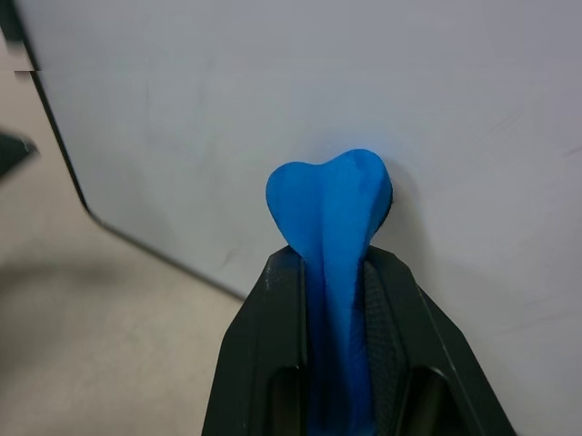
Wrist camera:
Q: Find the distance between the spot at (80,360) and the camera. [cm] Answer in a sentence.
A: The spot at (80,360) is at a depth of 16 cm.
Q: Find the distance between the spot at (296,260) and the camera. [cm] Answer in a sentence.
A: The spot at (296,260) is at a depth of 8 cm.
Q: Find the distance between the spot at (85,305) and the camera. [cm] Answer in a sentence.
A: The spot at (85,305) is at a depth of 18 cm.
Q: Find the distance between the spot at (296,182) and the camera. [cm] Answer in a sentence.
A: The spot at (296,182) is at a depth of 9 cm.
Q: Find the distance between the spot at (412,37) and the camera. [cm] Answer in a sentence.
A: The spot at (412,37) is at a depth of 9 cm.
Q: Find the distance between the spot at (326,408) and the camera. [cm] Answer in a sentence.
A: The spot at (326,408) is at a depth of 8 cm.
